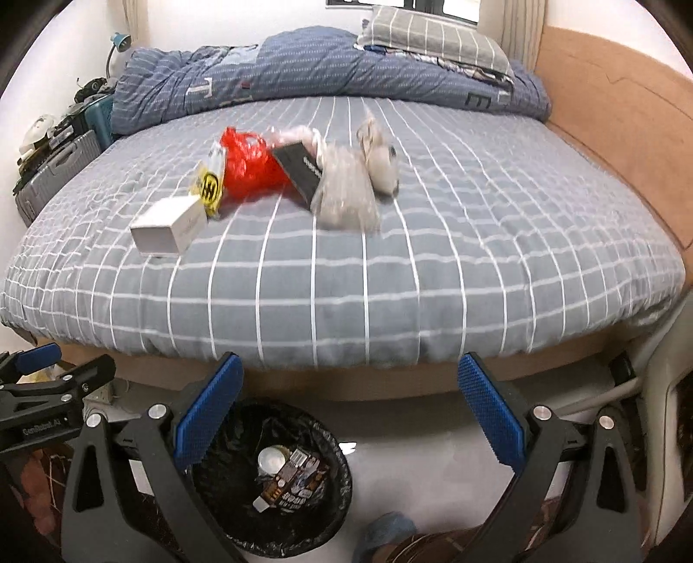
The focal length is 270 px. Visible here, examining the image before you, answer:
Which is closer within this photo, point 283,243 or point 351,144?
point 283,243

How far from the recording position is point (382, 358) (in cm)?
23.7

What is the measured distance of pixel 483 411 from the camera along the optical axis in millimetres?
81

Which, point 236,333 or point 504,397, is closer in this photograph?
point 504,397

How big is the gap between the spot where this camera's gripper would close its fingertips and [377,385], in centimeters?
25.4

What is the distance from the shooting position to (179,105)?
73.3 cm

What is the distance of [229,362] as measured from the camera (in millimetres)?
95

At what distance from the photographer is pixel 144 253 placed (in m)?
0.242

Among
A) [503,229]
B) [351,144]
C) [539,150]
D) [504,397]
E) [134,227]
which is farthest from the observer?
[539,150]

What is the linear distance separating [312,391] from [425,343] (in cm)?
21.3

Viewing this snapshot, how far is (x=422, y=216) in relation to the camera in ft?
0.959

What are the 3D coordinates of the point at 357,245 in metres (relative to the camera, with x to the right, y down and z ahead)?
(0.004, -0.035, 0.257)

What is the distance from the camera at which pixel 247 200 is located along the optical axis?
318mm

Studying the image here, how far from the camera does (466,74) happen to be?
0.749 metres

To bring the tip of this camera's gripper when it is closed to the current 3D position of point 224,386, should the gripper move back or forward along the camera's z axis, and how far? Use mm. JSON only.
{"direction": "back", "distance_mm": 42}

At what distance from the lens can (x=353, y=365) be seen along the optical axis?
0.791 feet

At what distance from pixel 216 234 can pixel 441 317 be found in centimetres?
24.6

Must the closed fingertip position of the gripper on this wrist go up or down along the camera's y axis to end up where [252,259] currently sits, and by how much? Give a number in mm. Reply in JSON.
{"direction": "up", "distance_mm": 58}

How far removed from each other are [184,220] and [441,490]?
737mm

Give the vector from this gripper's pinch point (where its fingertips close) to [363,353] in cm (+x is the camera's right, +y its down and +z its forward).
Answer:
(0.8, 2.8, 10.3)

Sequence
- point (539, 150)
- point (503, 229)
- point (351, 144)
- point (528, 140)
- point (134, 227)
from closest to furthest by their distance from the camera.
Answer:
1. point (134, 227)
2. point (503, 229)
3. point (351, 144)
4. point (539, 150)
5. point (528, 140)

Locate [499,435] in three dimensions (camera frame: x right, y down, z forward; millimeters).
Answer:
(47, 50, 67)

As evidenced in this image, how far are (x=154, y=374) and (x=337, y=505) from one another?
36.3 cm

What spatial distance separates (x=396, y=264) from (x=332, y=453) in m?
0.323

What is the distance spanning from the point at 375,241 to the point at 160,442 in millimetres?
242

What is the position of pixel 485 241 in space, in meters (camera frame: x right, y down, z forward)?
(0.154, -0.048, 0.283)

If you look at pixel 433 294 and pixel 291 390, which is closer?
pixel 433 294
